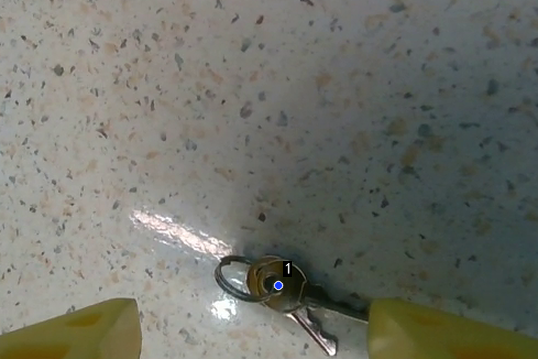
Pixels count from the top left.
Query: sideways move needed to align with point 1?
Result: 0.7 cm right
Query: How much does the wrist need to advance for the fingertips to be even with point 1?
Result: about 1.6 cm
